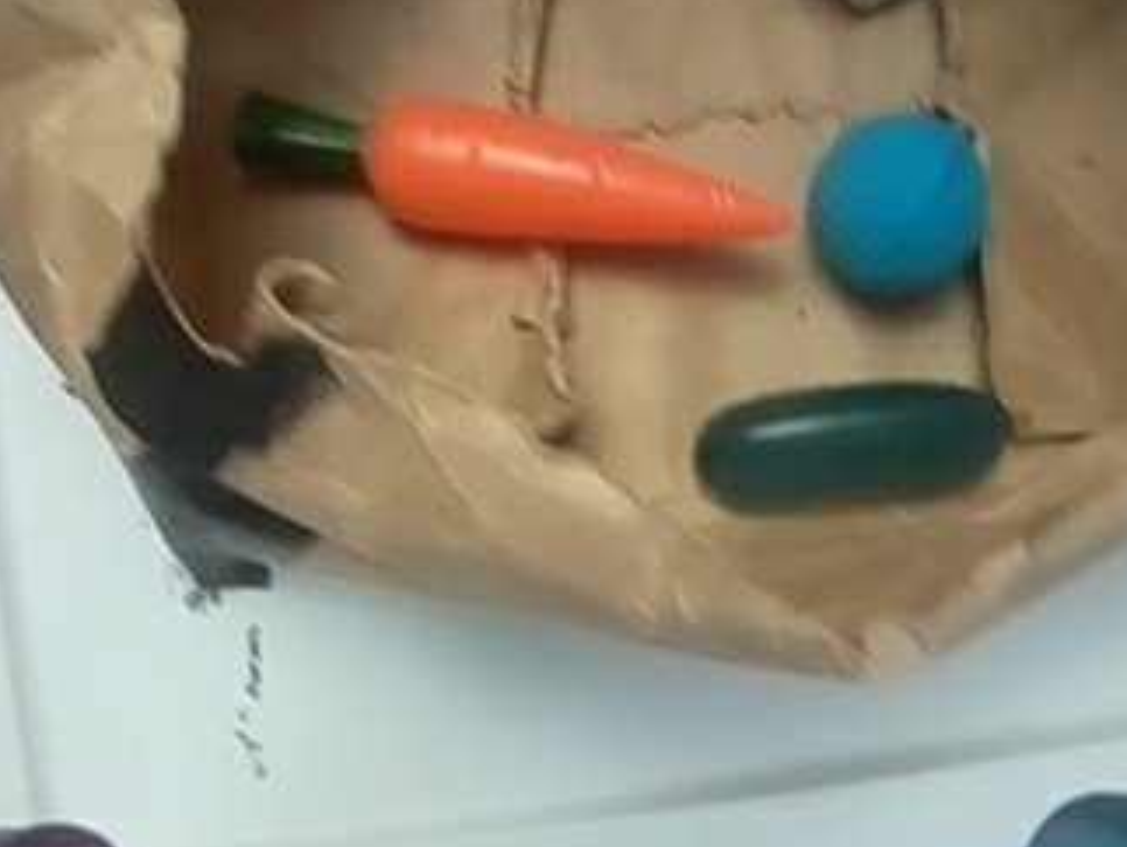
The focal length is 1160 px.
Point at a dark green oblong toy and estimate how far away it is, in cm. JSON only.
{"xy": [852, 439], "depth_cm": 25.2}
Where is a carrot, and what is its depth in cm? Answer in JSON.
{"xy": [470, 169], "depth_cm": 25.4}
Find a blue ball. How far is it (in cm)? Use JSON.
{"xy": [897, 194], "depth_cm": 24.4}
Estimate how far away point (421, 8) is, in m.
0.276
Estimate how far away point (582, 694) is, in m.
0.275
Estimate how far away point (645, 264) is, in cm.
27.2
